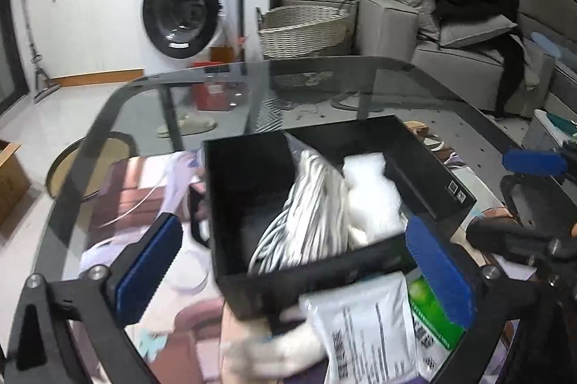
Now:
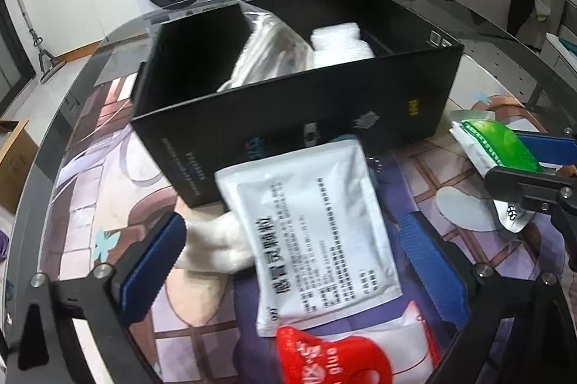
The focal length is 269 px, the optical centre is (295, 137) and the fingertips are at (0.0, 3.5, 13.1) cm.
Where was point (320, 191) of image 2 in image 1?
[376, 312]
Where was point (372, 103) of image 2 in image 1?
[402, 249]
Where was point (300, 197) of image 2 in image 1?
[361, 317]
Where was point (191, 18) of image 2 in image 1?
[237, 139]
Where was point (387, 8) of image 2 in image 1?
[408, 139]
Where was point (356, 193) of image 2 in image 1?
[399, 312]
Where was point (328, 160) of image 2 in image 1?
[382, 291]
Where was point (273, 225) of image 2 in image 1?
[342, 337]
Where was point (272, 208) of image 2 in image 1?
[342, 325]
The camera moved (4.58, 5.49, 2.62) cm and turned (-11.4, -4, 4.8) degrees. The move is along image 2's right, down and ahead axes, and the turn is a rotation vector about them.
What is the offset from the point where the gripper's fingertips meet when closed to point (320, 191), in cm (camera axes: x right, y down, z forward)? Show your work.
In image 1: (376, 312)
Lens distortion: too large to triangulate
Depth by eye ≈ 11.9 cm
Right of the camera = (x − centre x) × depth ÷ focal length = (320 − 295) × 11.9 ÷ 269 = 1.1 cm
Down from the camera = (y − centre y) × depth ÷ focal length = (191 − 137) × 11.9 ÷ 269 = 2.4 cm
From the fingertips = (right, down, depth) − fingertips = (1.1, 2.4, 11.9) − (0.0, 3.5, 13.1) = (1.1, -1.1, -1.2) cm
Would closing now pinch that exact spot? maybe
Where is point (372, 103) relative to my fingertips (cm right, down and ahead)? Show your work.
In image 1: (402, 249)
Lens distortion: too large to triangulate
Depth by eye ≈ 13.5 cm
Right of the camera = (x − centre x) × depth ÷ focal length = (372 − 295) × 13.5 ÷ 269 = 3.9 cm
Down from the camera = (y − centre y) × depth ÷ focal length = (103 − 137) × 13.5 ÷ 269 = -1.7 cm
From the fingertips = (right, down, depth) − fingertips = (3.9, -1.7, 13.5) − (0.0, 3.5, 13.1) = (3.9, -5.2, 0.4) cm
Would closing now pinch that exact spot? no
